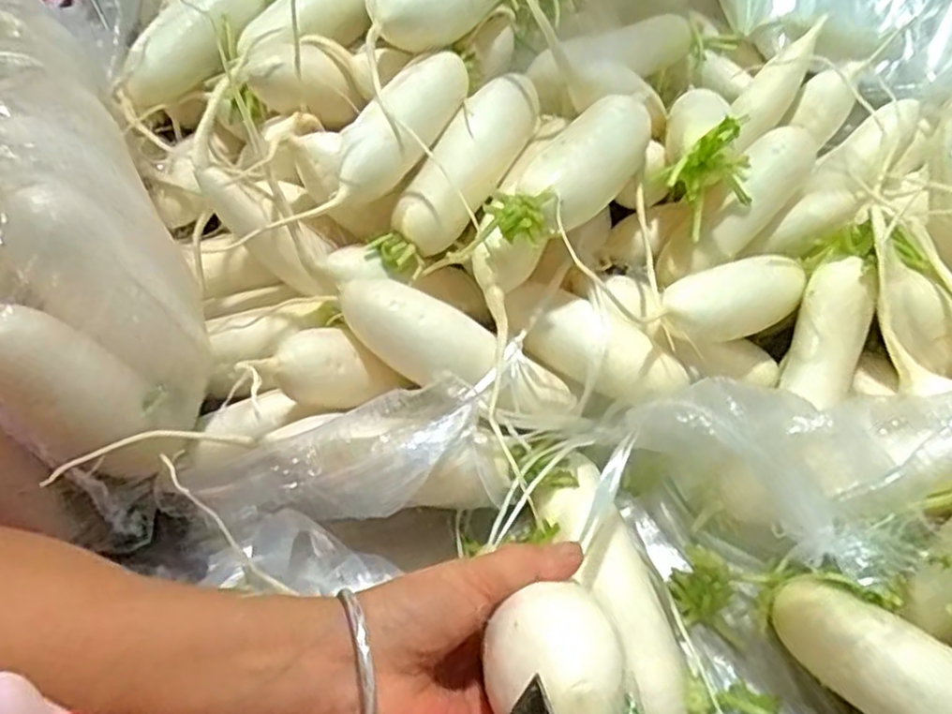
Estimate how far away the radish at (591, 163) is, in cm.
50.3
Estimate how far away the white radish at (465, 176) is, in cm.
55.0
